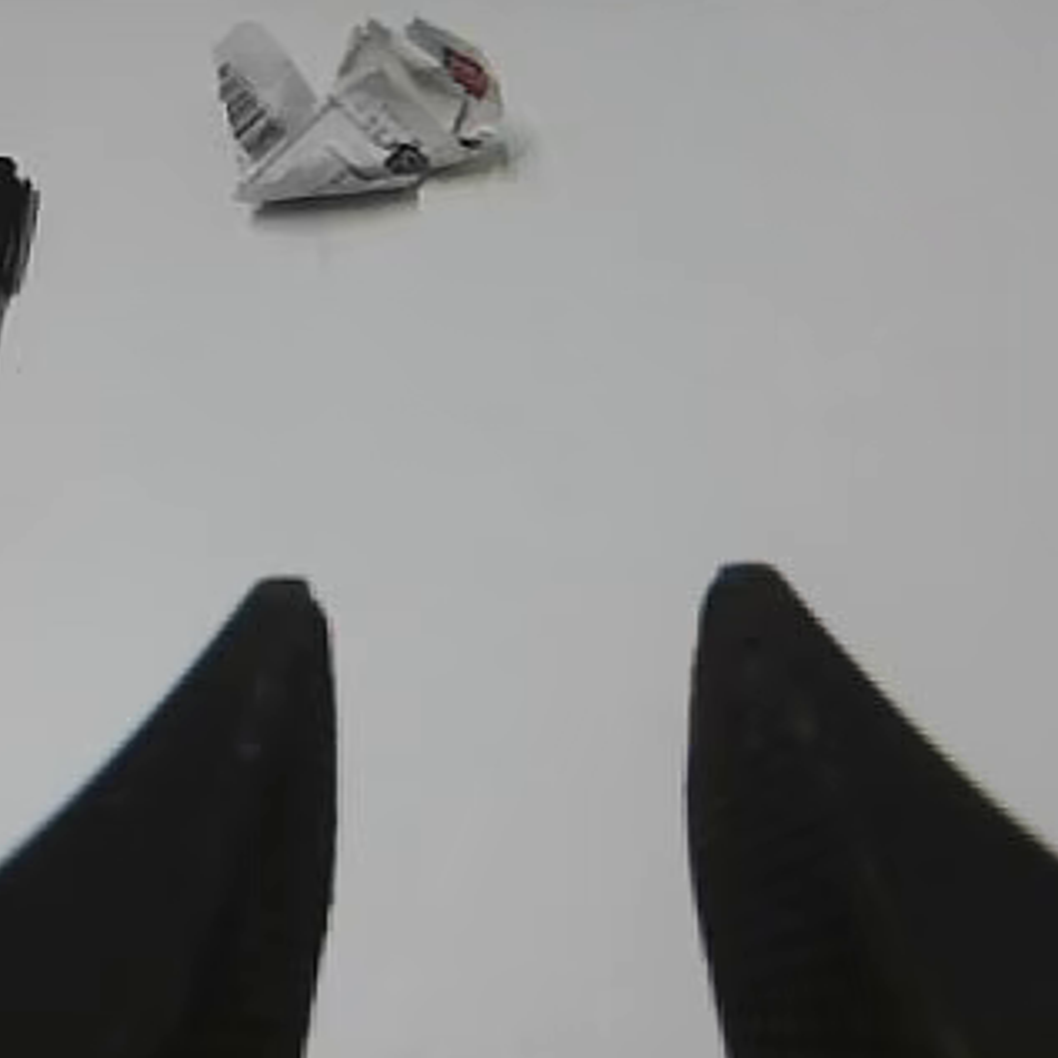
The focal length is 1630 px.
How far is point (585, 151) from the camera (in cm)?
45.2
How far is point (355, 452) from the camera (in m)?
0.395
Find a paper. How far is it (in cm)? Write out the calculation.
Position in the image: (412, 108)
Opposite edges: (232, 117), (497, 90)
Apparent span = sqrt((497 - 232)^2 + (117 - 90)^2) = 266 px
Physical span: about 7.3 cm
Distance = focal length * physical span / apparent span = 1630 * 7.3 / 266 = 44.7 cm
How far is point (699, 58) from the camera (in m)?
0.473
